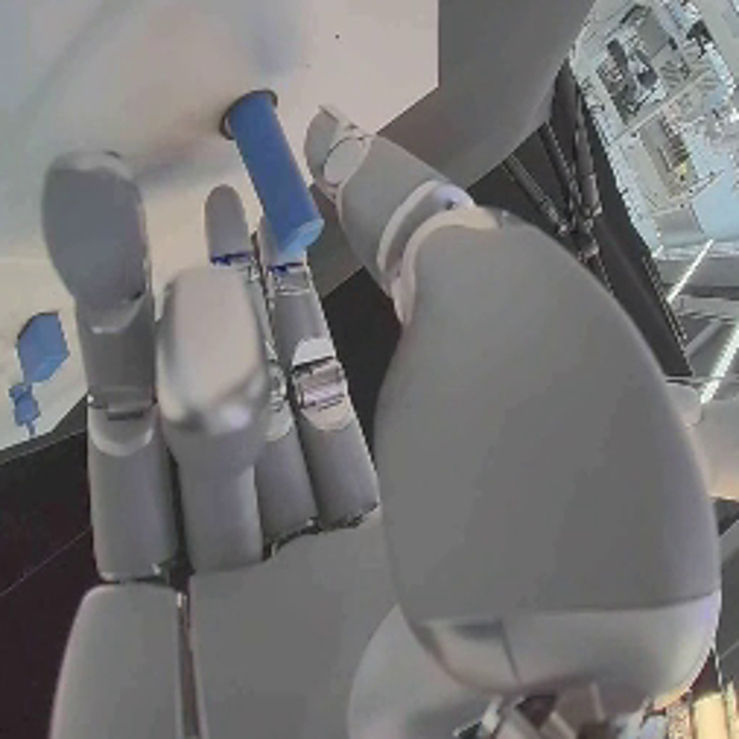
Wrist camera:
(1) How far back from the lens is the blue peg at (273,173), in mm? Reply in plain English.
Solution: The blue peg at (273,173) lies at roughly 115 millimetres from the camera.
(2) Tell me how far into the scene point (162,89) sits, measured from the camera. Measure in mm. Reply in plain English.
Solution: The distance from the camera to point (162,89) comes out to 87 millimetres.
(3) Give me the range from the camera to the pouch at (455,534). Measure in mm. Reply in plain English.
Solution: I can't tell, because I don't see any pouch.
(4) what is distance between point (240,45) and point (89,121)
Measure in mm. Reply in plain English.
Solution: Taking depth into account, point (240,45) and point (89,121) are 46 millimetres apart.
